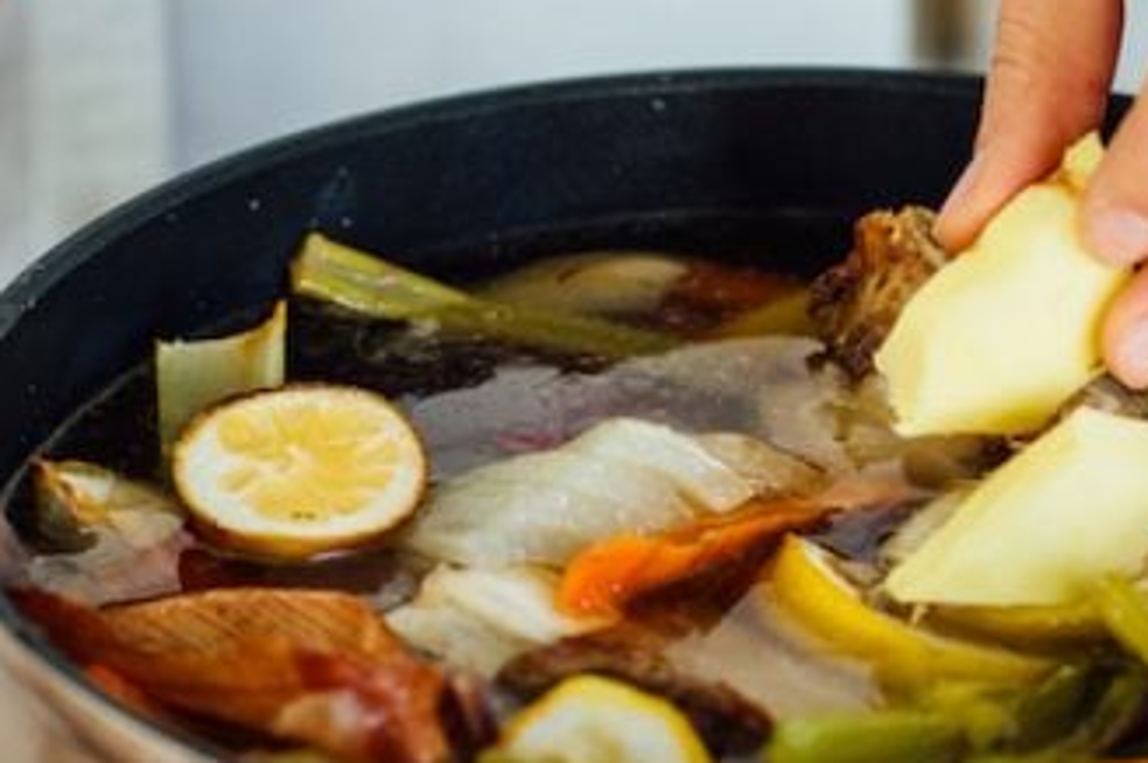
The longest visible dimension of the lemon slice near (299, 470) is 3.9 centimetres.
